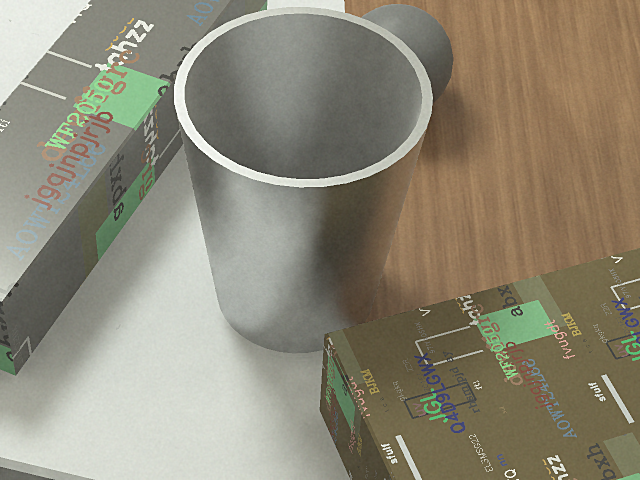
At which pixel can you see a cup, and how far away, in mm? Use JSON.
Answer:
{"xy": [300, 126], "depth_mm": 497}

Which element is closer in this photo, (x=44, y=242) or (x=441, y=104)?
(x=44, y=242)

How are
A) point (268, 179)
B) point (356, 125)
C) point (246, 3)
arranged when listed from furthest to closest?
point (246, 3) > point (356, 125) > point (268, 179)

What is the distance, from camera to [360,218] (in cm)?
44.2

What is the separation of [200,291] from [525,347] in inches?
4.58

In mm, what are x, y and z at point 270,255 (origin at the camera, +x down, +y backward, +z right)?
(4, -452, -14)

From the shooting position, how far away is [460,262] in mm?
524

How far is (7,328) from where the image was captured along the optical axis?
0.469 meters

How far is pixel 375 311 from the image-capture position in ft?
1.672

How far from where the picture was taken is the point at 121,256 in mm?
521

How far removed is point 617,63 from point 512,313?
0.168 meters

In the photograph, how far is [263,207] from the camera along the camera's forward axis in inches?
17.06

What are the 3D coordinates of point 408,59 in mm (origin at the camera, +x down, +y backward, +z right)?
(-52, -457, 26)

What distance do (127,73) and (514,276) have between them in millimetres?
146

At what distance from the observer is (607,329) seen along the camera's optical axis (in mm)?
457

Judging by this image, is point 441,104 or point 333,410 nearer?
point 333,410

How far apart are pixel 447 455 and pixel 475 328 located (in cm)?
4.5

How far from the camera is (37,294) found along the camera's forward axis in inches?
18.95
